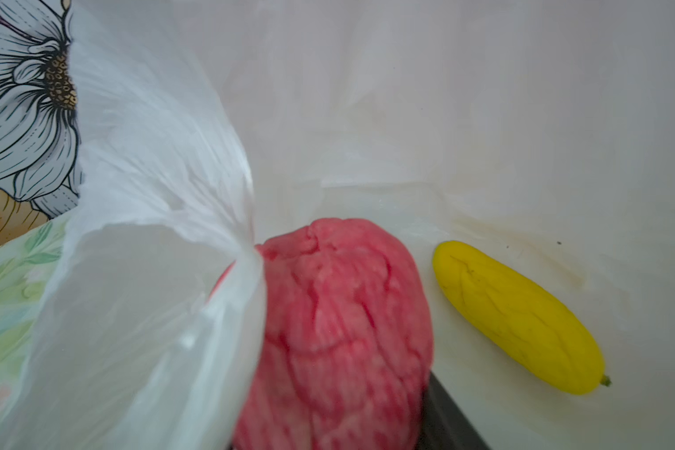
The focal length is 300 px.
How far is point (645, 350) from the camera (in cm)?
21.1
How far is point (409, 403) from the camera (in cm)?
6.3
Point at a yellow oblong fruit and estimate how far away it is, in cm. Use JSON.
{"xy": [516, 318], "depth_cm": 20.1}
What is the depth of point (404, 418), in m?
0.061
